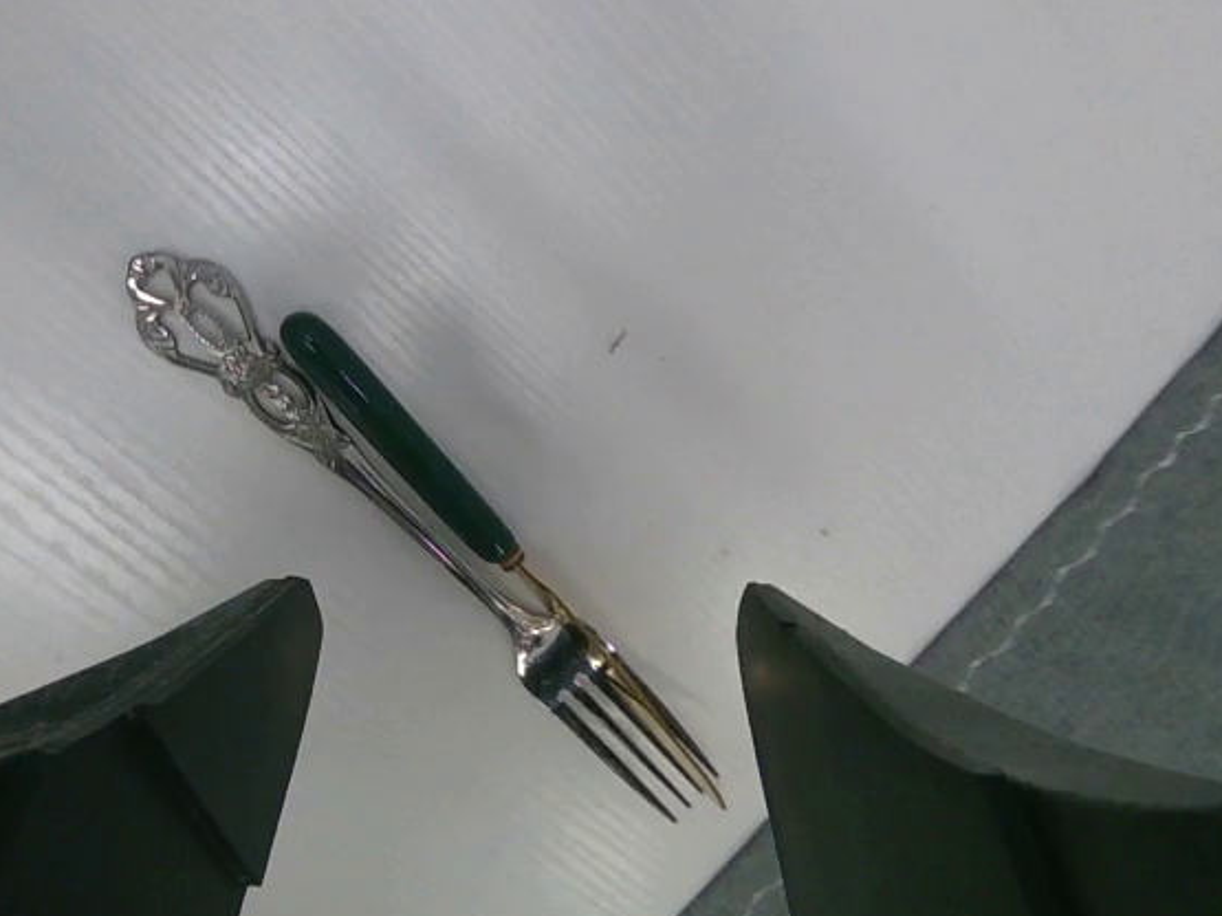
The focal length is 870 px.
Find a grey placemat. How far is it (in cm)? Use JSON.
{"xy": [1106, 635], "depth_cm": 30.1}
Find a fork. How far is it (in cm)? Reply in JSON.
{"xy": [197, 324], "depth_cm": 20.6}
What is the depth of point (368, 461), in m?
0.223
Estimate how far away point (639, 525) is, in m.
0.248
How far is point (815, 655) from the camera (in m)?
0.105
